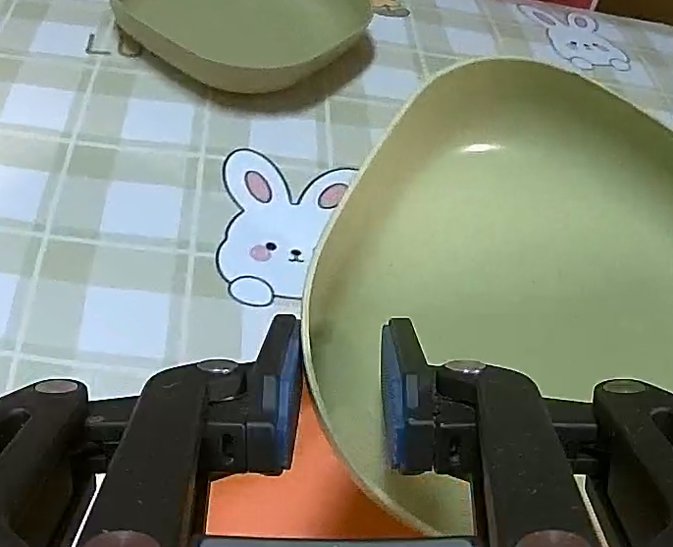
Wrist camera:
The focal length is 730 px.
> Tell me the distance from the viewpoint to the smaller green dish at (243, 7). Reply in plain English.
The range from the camera to the smaller green dish at (243, 7) is 17.6 inches.
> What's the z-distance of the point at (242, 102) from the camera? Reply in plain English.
The point at (242, 102) sits 15.6 inches from the camera.
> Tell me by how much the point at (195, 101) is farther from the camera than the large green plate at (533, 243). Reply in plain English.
The range offset of the point at (195, 101) beyond the large green plate at (533, 243) is 7.3 inches.
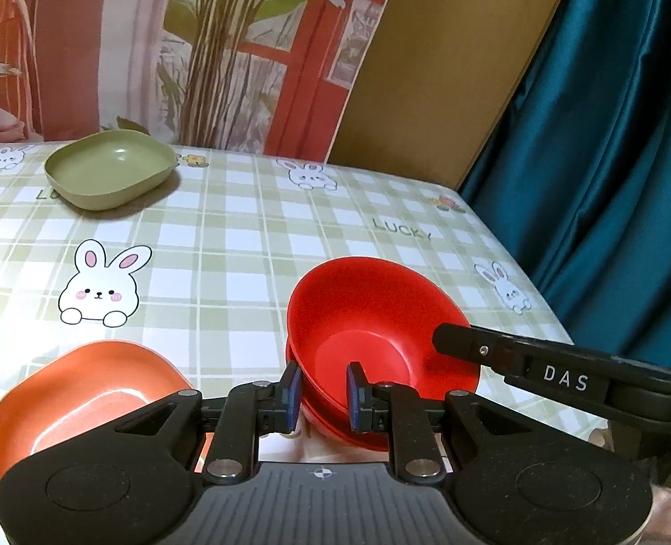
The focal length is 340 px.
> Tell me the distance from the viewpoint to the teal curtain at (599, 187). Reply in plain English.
The range from the camera to the teal curtain at (599, 187) is 17.2 inches.
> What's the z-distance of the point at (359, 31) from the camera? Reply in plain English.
The point at (359, 31) sits 16.1 inches from the camera.
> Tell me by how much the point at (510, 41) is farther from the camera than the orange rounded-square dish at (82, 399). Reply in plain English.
The range offset of the point at (510, 41) beyond the orange rounded-square dish at (82, 399) is 11.6 inches.
